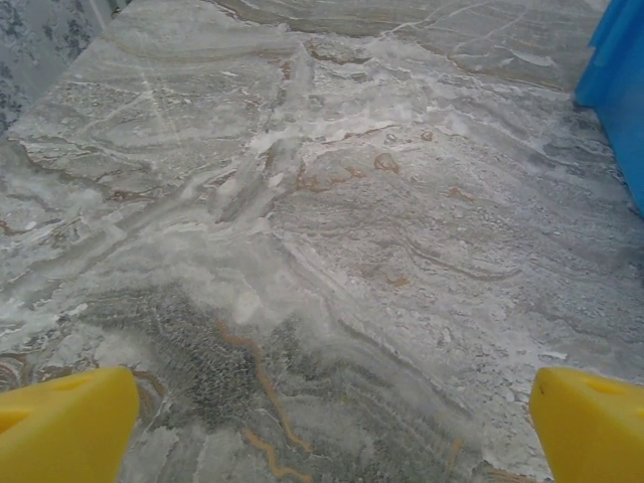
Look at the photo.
Depth comparison of the surface at (110, 36) and the surface at (546, 106): the farther is the surface at (110, 36).
From the camera's viewpoint, the farther of the surface at (458, 466) and the surface at (2, 184) is the surface at (2, 184).
Checking the surface at (501, 23) against the surface at (361, 275), the farther from the camera turns out to be the surface at (501, 23).
Seen from the camera, the surface at (190, 235) lies at a depth of 0.191 m.
The surface at (458, 466) and the surface at (190, 235) sit about 0.147 m from each other.
